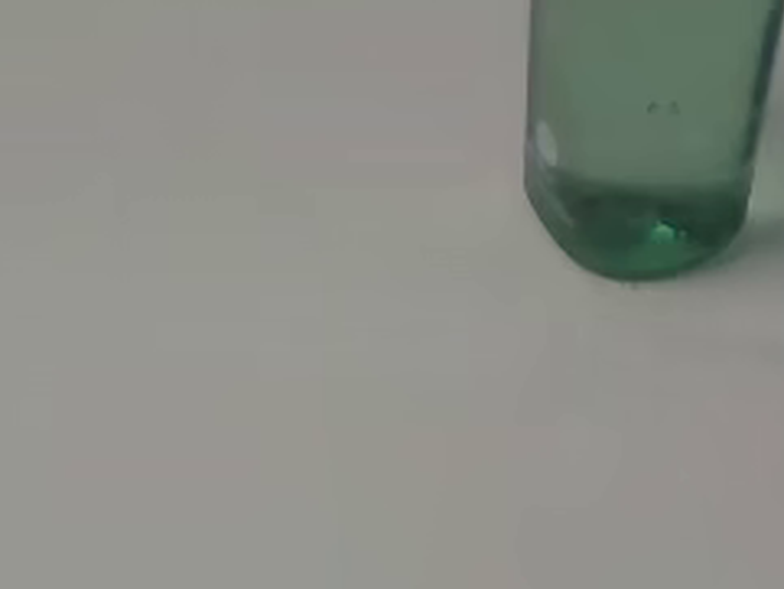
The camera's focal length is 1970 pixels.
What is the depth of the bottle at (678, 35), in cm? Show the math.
Physical size ~ 6.0 cm
Edge pixels: (532, 19), (771, 46)
Size in the image = sqrt((771 - 532)**2 + (46 - 19)**2) = 241 px
Distance from the camera = focal length * physical size / size in the image = 1970 * 6.0 / 241 = 49.0 cm
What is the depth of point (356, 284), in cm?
54.8
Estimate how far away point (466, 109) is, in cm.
59.5
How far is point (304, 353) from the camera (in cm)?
53.3
